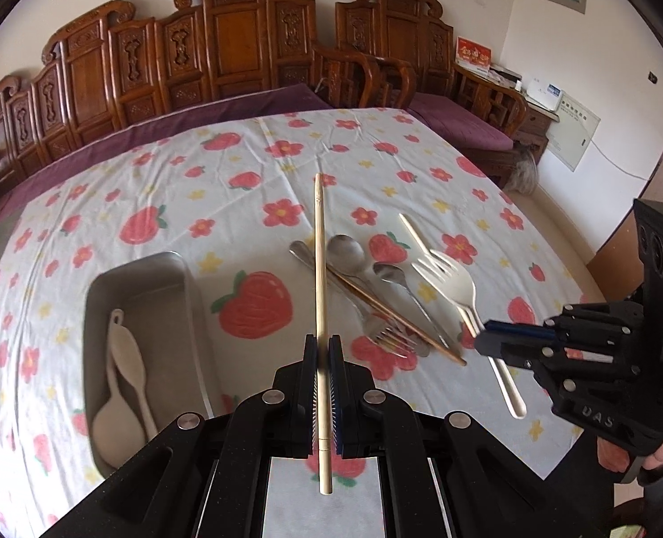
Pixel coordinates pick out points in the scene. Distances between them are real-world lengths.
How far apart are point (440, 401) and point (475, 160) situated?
1.03m

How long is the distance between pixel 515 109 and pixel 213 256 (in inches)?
54.57

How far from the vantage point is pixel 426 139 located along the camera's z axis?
0.55 metres

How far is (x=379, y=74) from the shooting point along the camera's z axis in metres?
0.62

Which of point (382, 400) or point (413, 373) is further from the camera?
point (413, 373)

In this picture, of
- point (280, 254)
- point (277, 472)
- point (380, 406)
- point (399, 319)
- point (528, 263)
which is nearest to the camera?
point (380, 406)

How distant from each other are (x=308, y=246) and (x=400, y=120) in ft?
1.63

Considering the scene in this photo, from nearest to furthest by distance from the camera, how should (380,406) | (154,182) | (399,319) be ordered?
(380,406)
(399,319)
(154,182)

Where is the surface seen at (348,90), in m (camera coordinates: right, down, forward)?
(0.062, -0.601, 0.776)

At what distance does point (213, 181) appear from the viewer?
393 mm

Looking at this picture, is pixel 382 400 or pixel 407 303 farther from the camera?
pixel 407 303

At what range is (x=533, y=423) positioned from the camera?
0.21m

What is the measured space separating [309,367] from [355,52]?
0.91 meters

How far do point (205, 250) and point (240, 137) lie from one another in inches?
12.08

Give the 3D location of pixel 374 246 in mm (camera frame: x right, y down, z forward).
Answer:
(53, -28, 334)

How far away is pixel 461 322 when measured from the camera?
0.28m

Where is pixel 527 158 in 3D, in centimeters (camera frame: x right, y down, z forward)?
(124.1, -70.5, 130.2)

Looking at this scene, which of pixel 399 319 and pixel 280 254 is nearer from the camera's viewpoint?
pixel 399 319

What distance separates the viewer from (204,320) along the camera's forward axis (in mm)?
254

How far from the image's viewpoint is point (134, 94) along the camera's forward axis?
0.76m

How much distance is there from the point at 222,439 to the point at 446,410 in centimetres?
22.6

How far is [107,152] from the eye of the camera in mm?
688

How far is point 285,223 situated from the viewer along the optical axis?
345 millimetres
